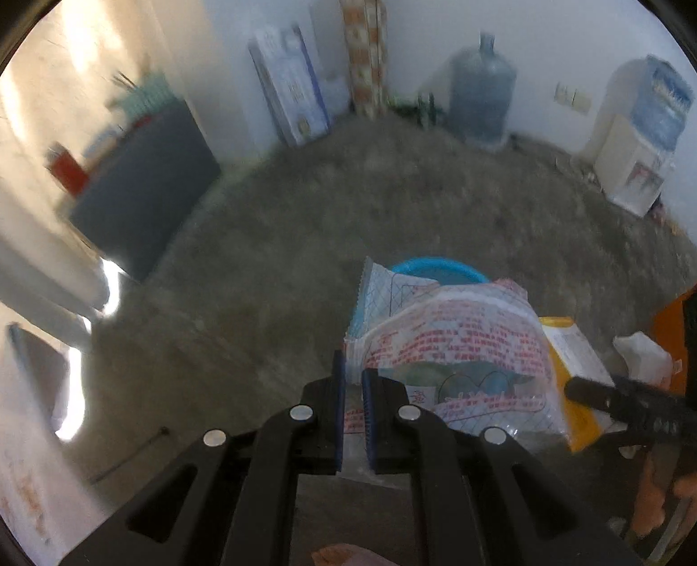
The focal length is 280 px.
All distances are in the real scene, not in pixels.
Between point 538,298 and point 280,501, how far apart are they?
75.6 centimetres

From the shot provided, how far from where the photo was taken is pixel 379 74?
0.927 meters

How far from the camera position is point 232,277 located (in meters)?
0.734

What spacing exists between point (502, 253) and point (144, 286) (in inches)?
44.64

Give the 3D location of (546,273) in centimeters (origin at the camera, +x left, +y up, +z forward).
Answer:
(-55.3, 3.2, 63.1)

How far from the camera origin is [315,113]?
0.938 meters

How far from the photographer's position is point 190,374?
60.6cm

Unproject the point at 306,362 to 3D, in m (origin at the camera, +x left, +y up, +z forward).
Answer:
(0.094, -0.177, 0.595)

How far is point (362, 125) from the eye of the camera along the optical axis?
1.054 m

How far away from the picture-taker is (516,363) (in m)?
0.130

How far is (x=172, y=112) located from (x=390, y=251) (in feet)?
2.754

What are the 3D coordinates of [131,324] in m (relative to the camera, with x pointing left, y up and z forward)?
(0.720, -0.130, 0.702)

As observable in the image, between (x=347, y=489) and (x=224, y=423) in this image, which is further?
(x=224, y=423)

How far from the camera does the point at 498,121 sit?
84.9 centimetres

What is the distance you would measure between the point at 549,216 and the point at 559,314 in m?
0.364

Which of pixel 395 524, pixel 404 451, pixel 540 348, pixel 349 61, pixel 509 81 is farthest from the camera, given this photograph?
pixel 349 61

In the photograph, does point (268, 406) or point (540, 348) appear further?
point (268, 406)

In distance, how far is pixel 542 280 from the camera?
0.624 metres

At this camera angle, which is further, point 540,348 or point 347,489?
point 347,489

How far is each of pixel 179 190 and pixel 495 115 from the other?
3.965 feet

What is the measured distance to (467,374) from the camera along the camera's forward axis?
0.128 m

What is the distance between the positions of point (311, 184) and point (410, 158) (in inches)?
14.25

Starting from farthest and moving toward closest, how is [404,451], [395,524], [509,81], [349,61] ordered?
1. [349,61]
2. [509,81]
3. [395,524]
4. [404,451]
